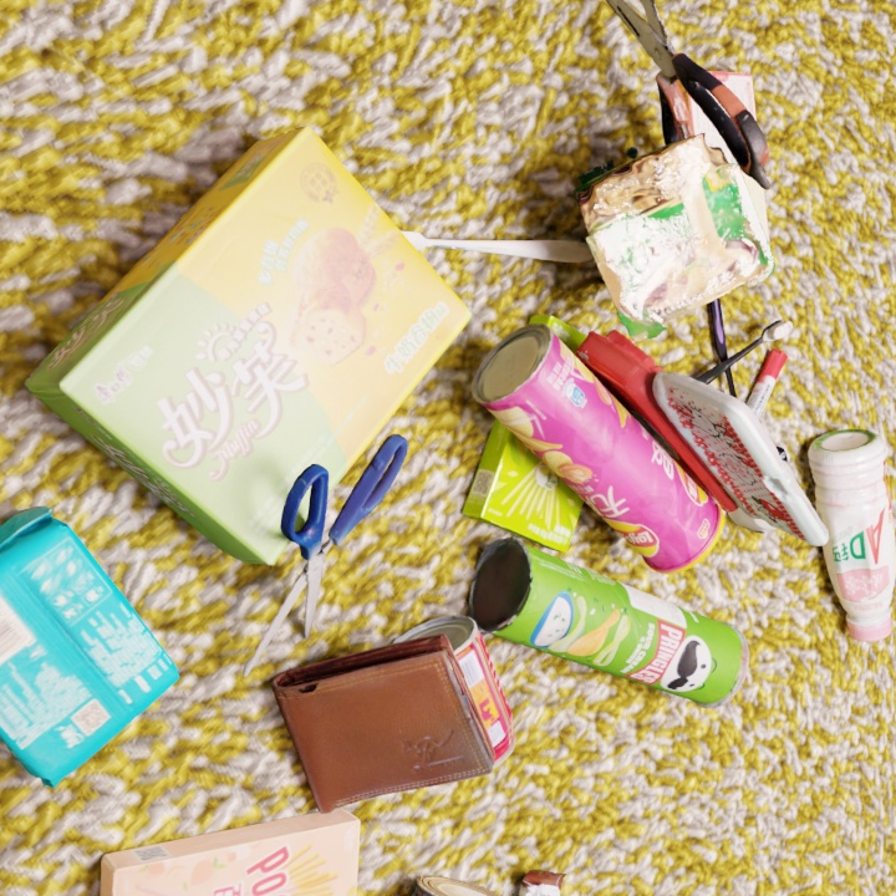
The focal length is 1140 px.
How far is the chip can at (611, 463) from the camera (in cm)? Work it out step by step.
Edges: (495, 347), (703, 555)
Actual size across the line of sight ≈ 20.8 cm
Size in pixels = √((703 - 495)² + (555 - 347)²) = 294 px
Depth = focal length × actual size / size in pixels = 1140 × 20.8 / 294 = 80.7 cm
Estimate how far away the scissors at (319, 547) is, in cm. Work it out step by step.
Edges: (406, 439), (244, 674)
Actual size across the line of sight ≈ 17.0 cm
Size in pixels = √((406 - 244)² + (674 - 439)²) = 285 px
Depth = focal length × actual size / size in pixels = 1140 × 17.0 / 285 = 68.0 cm
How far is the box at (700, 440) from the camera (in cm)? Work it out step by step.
Edges: (612, 331), (820, 545)
Actual size across the line of sight ≈ 21.5 cm
Size in pixels = √((820 - 612)² + (545 - 331)²) = 298 px
Depth = focal length × actual size / size in pixels = 1140 × 21.5 / 298 = 82.2 cm
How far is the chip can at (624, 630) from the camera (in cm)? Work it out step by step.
Edges: (474, 572), (741, 681)
Actual size across the line of sight ≈ 21.8 cm
Size in pixels = √((741 - 474)² + (681 - 572)²) = 288 px
Depth = focal length × actual size / size in pixels = 1140 × 21.8 / 288 = 86.3 cm
